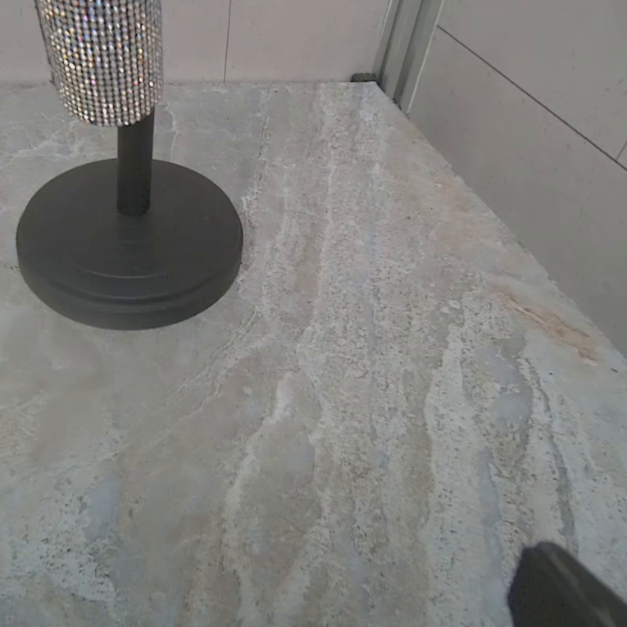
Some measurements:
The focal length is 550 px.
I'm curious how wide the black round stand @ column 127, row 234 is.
111mm
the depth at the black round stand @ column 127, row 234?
277mm
